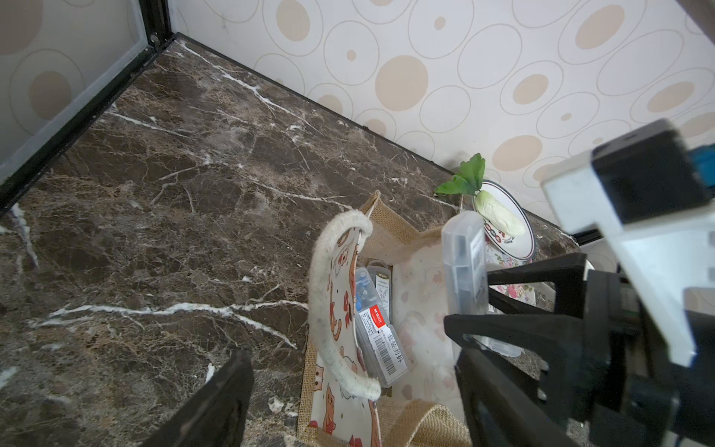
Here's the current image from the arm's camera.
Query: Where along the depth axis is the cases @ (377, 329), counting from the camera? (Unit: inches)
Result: 11.6 in.
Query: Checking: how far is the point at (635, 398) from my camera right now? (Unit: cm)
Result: 10.4 cm.
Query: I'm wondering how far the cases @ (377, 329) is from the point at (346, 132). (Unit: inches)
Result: 14.5 in.
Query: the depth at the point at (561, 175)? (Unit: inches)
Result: 4.5 in.
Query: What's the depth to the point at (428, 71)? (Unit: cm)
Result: 48.2 cm.
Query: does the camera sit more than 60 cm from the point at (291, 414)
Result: No.
